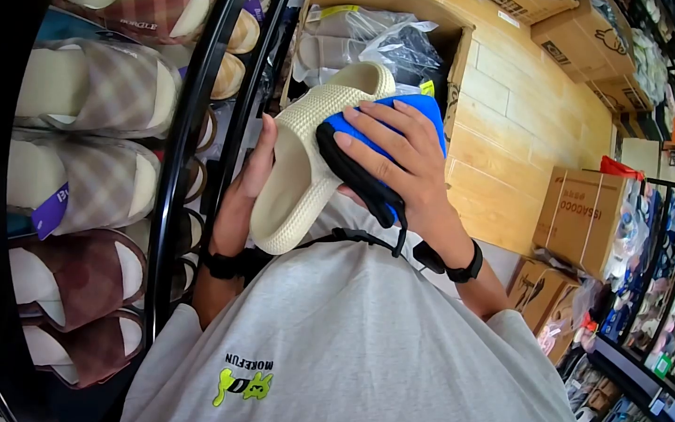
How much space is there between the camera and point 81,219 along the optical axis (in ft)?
0.603

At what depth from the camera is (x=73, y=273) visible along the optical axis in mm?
194

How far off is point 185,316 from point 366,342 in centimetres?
22.7

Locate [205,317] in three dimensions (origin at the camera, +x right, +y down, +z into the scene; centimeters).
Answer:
(-19.1, 16.0, 37.2)

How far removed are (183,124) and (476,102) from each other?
5.718 feet

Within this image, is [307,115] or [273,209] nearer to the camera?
[307,115]

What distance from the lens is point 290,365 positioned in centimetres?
21.6

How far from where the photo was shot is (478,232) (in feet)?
5.477

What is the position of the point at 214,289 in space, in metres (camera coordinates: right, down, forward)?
(-0.173, 0.114, 0.372)

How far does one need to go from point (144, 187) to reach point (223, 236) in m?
0.126

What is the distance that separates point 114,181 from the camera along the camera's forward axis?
20.9 cm

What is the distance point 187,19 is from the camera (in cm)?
24.2

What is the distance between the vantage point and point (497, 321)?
0.359 meters

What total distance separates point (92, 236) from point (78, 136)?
11.6 centimetres

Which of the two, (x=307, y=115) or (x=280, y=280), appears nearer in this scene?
(x=307, y=115)

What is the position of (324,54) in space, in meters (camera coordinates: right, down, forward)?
(-0.024, -0.407, 0.674)

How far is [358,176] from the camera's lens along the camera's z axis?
0.815 ft

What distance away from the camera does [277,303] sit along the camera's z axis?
11.20 inches

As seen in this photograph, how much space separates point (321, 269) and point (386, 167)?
0.153 meters

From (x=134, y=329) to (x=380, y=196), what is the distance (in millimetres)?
371
